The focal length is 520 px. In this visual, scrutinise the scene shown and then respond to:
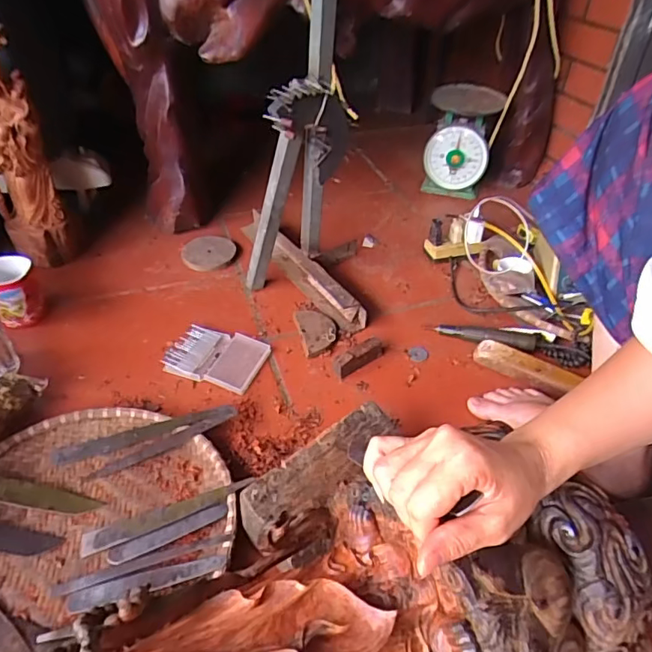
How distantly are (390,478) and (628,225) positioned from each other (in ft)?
1.101

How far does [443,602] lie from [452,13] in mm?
884

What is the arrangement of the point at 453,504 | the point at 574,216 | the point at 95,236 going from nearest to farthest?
the point at 453,504 < the point at 574,216 < the point at 95,236

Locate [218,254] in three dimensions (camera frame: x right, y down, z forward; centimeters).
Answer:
(-19.9, -13.2, 95.7)

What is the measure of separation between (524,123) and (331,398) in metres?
0.731

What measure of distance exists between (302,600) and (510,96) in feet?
3.297

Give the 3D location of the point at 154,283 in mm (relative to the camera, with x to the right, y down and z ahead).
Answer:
(-303, -75, 919)

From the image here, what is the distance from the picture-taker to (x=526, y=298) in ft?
2.731

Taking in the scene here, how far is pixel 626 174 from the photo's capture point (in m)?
0.477

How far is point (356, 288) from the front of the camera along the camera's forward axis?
2.920ft

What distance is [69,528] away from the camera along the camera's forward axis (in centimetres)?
57.2

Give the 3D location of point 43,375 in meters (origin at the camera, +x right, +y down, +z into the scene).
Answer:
(-0.405, 0.070, 0.742)

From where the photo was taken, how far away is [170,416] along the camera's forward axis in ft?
2.248

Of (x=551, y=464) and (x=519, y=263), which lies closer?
(x=551, y=464)

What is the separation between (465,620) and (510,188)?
1.038 metres

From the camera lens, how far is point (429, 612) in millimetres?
343

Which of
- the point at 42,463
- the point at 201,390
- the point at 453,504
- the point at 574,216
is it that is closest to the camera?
the point at 453,504

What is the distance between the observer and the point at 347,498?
431 millimetres

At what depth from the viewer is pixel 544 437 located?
36.0 cm

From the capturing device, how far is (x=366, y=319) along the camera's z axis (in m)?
0.824

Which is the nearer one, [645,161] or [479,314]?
[645,161]

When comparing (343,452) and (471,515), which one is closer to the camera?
(471,515)

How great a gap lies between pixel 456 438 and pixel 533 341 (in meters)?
0.512
